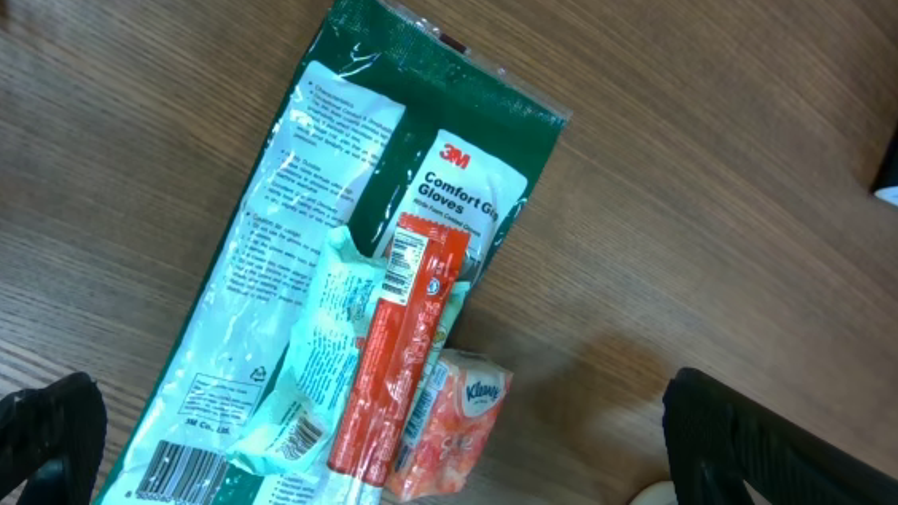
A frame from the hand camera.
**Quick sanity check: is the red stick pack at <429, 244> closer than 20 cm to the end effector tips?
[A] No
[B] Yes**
B

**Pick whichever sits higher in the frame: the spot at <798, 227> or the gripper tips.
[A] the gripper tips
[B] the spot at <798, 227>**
B

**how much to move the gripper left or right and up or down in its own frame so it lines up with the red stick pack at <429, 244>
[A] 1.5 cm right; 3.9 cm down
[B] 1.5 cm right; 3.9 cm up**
A

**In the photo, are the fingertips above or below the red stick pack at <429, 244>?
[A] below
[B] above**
A

